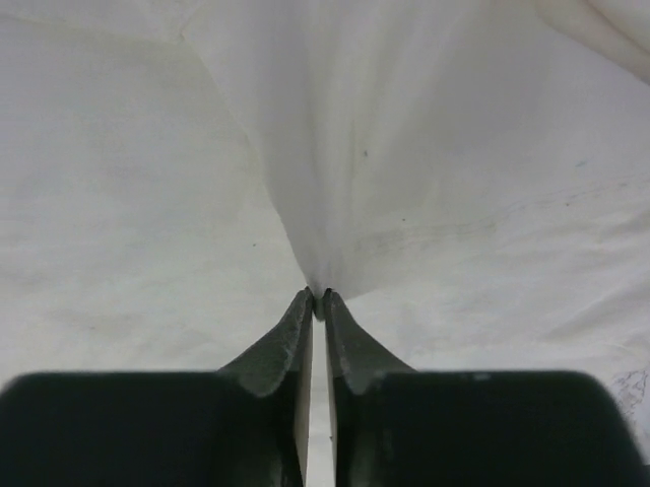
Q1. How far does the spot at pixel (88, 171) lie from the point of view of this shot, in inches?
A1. Maybe 5.8 in.

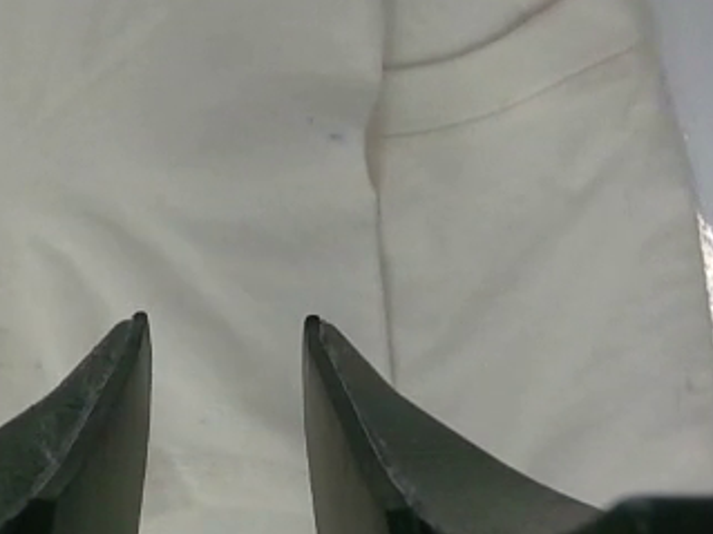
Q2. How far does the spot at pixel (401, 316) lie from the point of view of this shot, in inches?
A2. Maybe 11.6 in.

